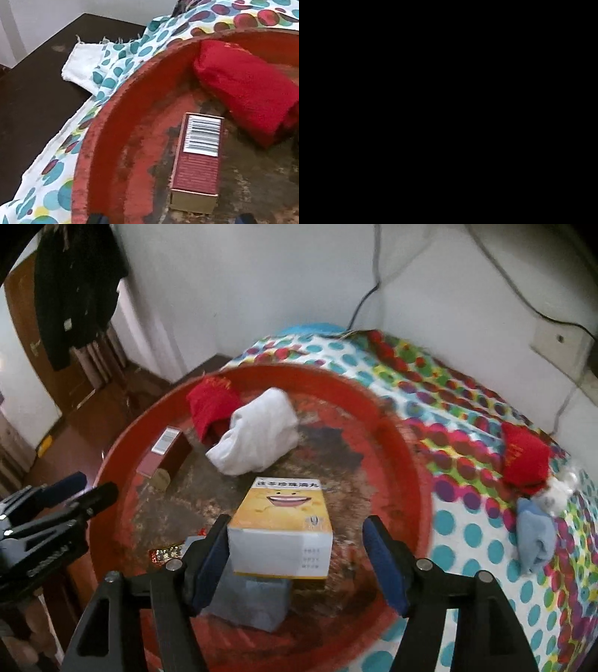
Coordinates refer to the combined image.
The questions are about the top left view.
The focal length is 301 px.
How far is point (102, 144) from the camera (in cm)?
19.2
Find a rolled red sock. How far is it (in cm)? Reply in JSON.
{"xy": [249, 95], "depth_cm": 20.6}
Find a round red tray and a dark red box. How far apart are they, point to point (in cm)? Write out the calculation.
Round red tray: pixel (88, 183), depth ~ 16.5 cm
Dark red box: pixel (198, 163), depth ~ 18.4 cm
Gap across the image ~ 6.5 cm
Depth gap = 18.4 - 16.5 = 1.9 cm
Straight-line distance = sqrt(gap across the image**2 + depth gap**2) = sqrt(6.5**2 + 1.9**2) = 6.8 cm
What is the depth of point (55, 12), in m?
0.723
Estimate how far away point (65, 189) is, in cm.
20.4
